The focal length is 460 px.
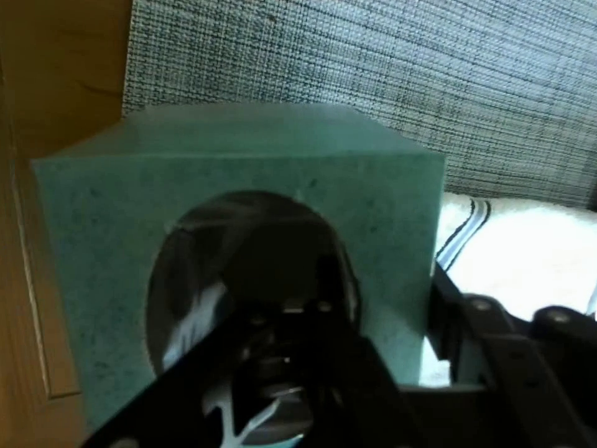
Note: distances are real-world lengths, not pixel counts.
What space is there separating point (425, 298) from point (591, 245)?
0.30 metres

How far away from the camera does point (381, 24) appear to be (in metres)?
0.27

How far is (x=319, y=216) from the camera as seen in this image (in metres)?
0.13

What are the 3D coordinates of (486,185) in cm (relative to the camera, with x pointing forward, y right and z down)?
(35.1, 14.4, -3.0)

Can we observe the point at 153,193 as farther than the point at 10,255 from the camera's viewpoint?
No

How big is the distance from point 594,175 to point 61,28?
0.41 metres

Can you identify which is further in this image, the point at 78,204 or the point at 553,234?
the point at 553,234

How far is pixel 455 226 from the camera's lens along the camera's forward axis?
307 mm

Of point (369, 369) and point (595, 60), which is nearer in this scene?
point (369, 369)

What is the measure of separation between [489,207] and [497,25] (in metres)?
0.12

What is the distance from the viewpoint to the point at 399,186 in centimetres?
12.4

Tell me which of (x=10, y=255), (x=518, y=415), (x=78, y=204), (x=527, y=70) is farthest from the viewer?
(x=527, y=70)

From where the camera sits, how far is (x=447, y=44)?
294 mm

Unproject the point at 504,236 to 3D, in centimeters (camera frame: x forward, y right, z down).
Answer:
(33.2, 14.9, 0.9)

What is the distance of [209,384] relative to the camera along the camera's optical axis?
94mm

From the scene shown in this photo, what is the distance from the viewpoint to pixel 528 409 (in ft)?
0.26

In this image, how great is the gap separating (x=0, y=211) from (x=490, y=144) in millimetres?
316

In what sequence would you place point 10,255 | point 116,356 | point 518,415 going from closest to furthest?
point 518,415
point 116,356
point 10,255

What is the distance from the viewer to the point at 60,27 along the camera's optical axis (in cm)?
21.2

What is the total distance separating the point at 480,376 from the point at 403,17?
9.25 inches

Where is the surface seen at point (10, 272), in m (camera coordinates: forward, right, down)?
(0.241, -0.153, 0.026)

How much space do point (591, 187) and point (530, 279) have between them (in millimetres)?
107

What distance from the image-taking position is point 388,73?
0.934 ft
